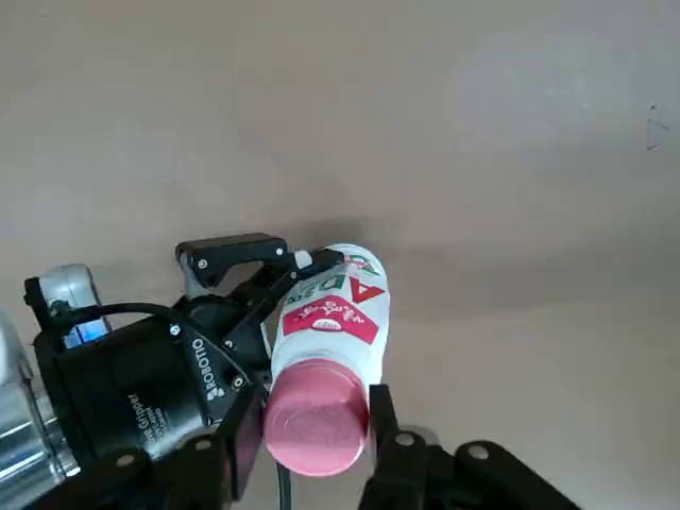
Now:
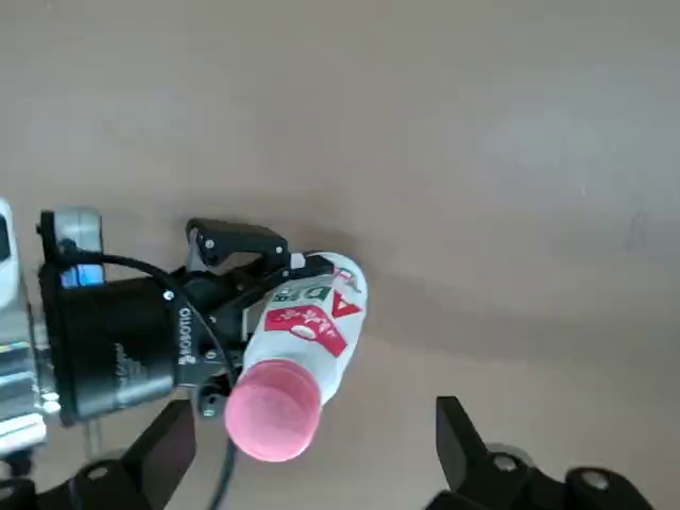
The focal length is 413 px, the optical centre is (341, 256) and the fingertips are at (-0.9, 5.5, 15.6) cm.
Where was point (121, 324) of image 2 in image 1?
[131, 373]
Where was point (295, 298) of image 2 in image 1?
[310, 294]
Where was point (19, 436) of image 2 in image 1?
out of view
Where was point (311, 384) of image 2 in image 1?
[349, 376]
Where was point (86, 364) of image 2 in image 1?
[103, 427]
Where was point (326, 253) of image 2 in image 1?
[333, 245]
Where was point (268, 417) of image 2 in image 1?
[310, 424]
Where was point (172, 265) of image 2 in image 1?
[173, 300]
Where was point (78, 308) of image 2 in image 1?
[80, 369]
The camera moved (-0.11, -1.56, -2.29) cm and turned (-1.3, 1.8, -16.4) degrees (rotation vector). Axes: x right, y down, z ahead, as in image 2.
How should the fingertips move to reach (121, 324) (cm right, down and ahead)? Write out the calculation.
Match in image 1: (131, 373)
Lens distortion: small
Corrected for the turn = (131, 373) rotated by (1.3, -1.8, 16.4) degrees = (92, 298)
Disparity in x = 92 − 121 = -29 px
Pixels from centre = 92 − 341 = -249 px
Depth = (focal length × move right − pixels from centre × move ahead) / disparity = (413 × (-0.11) − (-249) × (-2.29)) / (-29) = (-45.43 − 570.21) / (-29) = -615.64 / (-29) = 21.2 cm
Right of the camera = (x − centre x) × depth / focal length = (121 − 341) × 21.2 / 413 = -11.3 cm
Down from the camera = (y − centre y) × depth / focal length = (324 − 256) × 21.2 / 413 = 3.5 cm
Offset = (right, down, depth) − fingertips = (-11.3, 3.5, 21.2) − (-0.9, 5.5, 15.6) = (-10.4, -2.0, 5.6) cm
Would closing now pinch that exact spot? no
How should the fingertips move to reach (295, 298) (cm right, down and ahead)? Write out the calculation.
Match in image 1: (310, 294)
Lens distortion: small
Corrected for the turn = (310, 294) rotated by (1.3, -1.8, 16.4) degrees = (289, 273)
Disparity in y = 273 − 298 = -25 px
Pixels from centre = 273 − 256 = 17 px
Depth = (focal length × move down − pixels from centre × move ahead) / disparity = (413 × (-1.56) − 17 × (-2.29)) / (-25) = (-644.28 − (-38.93)) / (-25) = -605.35 / (-25) = 24.2 cm
Right of the camera = (x − centre x) × depth / focal length = (295 − 341) × 24.2 / 413 = -2.7 cm
Down from the camera = (y − centre y) × depth / focal length = (298 − 256) × 24.2 / 413 = 2.5 cm
Offset = (right, down, depth) − fingertips = (-2.7, 2.5, 24.2) − (-0.9, 5.5, 15.6) = (-1.8, -3.0, 8.6) cm
Would closing now pinch that exact spot? no
